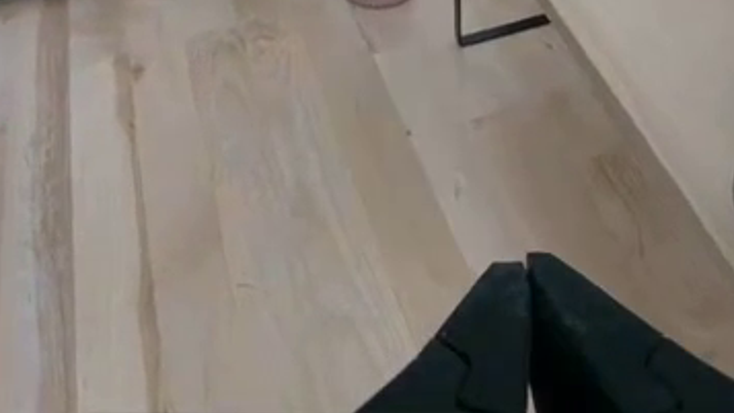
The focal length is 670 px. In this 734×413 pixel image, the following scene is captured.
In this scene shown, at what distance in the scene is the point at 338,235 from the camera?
43.9 centimetres

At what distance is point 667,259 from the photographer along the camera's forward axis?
389 mm

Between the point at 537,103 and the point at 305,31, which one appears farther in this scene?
the point at 305,31

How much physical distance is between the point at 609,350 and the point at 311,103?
0.46 m

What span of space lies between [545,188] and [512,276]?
14.07 inches

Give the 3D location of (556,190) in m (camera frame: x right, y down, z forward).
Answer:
(0.127, -0.011, 0.433)

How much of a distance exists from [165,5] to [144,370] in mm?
351

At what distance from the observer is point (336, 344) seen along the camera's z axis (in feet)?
1.29

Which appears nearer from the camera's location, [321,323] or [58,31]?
[321,323]

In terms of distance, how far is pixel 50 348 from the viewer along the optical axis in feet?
1.39

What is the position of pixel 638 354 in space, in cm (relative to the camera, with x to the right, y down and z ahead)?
(2.8, 1.6, 6.7)

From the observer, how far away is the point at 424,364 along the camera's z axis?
68 millimetres

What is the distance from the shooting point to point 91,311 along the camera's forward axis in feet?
1.43

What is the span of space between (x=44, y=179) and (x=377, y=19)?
0.28m

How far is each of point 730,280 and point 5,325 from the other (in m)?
0.41

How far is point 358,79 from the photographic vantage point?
0.52m

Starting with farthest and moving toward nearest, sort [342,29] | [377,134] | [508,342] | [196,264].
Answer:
1. [342,29]
2. [377,134]
3. [196,264]
4. [508,342]

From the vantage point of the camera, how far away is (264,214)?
0.46 meters

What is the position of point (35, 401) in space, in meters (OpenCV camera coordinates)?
(-0.183, 0.109, 0.406)

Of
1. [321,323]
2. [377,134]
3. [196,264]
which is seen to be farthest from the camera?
[377,134]

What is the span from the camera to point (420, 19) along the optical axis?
0.56m

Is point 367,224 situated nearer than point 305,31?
Yes

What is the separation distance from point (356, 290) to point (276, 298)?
1.92 inches
